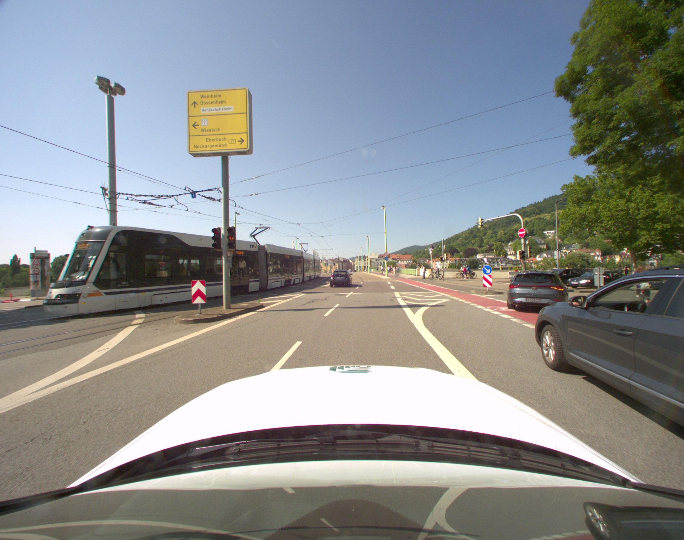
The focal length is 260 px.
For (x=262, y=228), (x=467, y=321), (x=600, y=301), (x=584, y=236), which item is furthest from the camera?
(x=584, y=236)

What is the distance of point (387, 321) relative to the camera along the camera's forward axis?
7.39 m

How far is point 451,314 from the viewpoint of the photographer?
27.6ft

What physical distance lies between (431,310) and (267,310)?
20.2 feet

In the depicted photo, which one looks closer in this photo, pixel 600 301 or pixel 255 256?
pixel 600 301

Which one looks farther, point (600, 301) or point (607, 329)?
point (600, 301)

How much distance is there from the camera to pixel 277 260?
21472mm

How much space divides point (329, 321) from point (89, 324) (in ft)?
25.3

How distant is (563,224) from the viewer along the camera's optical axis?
36.8m

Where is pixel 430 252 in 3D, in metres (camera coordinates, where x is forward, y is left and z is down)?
(32.74, -10.64, -1.98)

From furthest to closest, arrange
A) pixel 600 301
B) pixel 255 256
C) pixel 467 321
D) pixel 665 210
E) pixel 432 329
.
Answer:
pixel 665 210 > pixel 255 256 > pixel 467 321 > pixel 432 329 > pixel 600 301

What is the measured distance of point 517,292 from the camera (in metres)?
8.61

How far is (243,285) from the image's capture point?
16924 mm

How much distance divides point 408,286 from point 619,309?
18813 mm

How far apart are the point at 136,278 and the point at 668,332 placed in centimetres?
1470

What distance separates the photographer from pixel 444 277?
29480 mm

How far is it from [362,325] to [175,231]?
11.1 metres

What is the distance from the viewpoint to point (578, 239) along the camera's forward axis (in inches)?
1457

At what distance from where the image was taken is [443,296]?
13.8 metres

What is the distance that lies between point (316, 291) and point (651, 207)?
41.1m

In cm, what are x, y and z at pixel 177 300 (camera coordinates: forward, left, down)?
(1265, 838, 159)

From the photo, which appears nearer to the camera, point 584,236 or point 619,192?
point 619,192

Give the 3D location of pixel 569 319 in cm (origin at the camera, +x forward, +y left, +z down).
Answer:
(340, -295, 67)
